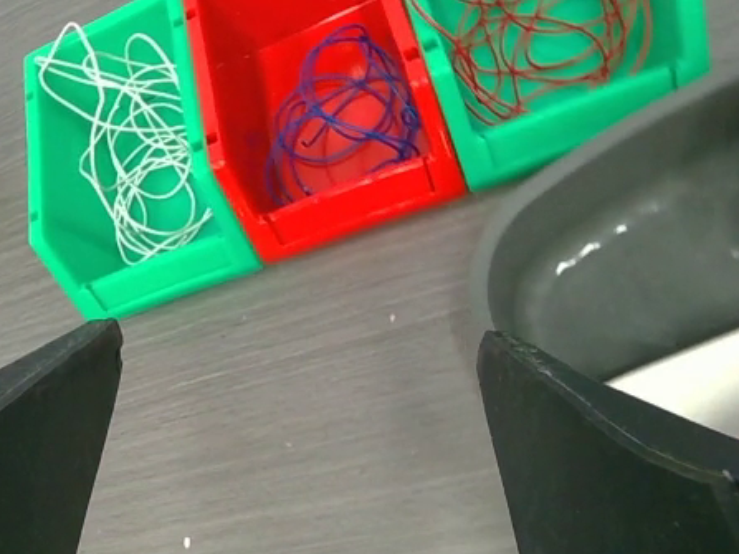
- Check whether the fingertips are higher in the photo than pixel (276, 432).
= Yes
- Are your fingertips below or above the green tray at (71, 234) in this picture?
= Below
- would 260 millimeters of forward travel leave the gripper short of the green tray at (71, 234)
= No
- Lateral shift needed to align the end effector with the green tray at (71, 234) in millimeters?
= 143 to the left
